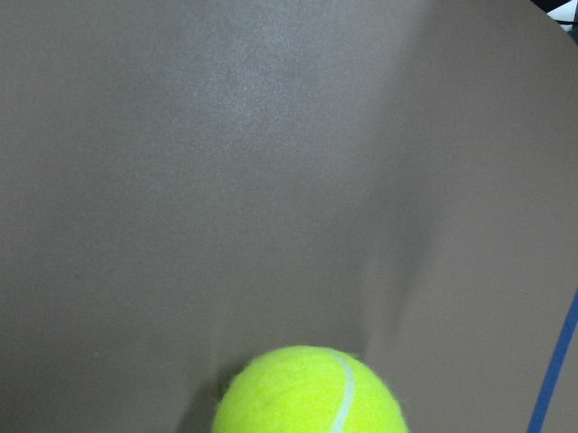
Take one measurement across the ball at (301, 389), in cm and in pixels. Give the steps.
Real size ≈ 5.8 cm
Edge pixels: (228, 389), (387, 389)
Size in pixels = 387 - 228 = 159 px
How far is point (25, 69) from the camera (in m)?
0.151
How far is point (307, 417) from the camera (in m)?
0.126
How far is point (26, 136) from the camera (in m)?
0.151
